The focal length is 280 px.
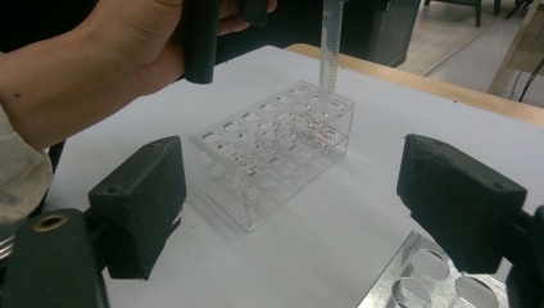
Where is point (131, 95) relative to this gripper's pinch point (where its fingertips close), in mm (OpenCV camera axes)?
(-110, -49, 88)

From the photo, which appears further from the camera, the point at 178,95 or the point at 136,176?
the point at 178,95

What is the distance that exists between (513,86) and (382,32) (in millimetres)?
697

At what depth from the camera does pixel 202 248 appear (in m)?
0.25

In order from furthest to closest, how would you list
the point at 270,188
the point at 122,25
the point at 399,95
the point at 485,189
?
the point at 399,95
the point at 270,188
the point at 122,25
the point at 485,189

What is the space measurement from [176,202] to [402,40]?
213.4 cm

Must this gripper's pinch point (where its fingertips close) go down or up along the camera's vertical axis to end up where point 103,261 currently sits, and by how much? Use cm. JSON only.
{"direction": "down", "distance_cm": 1.9}

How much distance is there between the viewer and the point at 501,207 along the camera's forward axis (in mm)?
67

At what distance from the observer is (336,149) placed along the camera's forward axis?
340 millimetres

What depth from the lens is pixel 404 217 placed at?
0.27 meters

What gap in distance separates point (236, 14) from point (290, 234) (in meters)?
0.20

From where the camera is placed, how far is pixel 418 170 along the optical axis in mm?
89

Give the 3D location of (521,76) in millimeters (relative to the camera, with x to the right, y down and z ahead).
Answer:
(1131, -352, 1255)

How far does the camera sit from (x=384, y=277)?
15.0cm

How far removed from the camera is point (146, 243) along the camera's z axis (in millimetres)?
73

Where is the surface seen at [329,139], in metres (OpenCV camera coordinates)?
(0.060, -0.015, 0.291)

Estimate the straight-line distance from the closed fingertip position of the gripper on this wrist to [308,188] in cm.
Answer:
19.2

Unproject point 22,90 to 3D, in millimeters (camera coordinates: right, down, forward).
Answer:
(-153, -39, 170)

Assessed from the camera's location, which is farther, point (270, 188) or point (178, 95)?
point (178, 95)

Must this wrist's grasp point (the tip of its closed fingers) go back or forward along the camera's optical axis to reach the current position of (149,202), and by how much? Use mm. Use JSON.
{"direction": "back", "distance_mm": 38}

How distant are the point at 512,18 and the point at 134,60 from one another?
162.18 inches

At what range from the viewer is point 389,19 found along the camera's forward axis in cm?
160.0

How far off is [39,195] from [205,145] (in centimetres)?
12.4

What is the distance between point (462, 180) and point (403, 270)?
99 mm

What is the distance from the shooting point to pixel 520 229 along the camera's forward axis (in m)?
0.07

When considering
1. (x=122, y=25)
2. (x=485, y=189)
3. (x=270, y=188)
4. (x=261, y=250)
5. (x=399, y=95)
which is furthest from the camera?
(x=399, y=95)

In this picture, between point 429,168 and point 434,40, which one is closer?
point 429,168
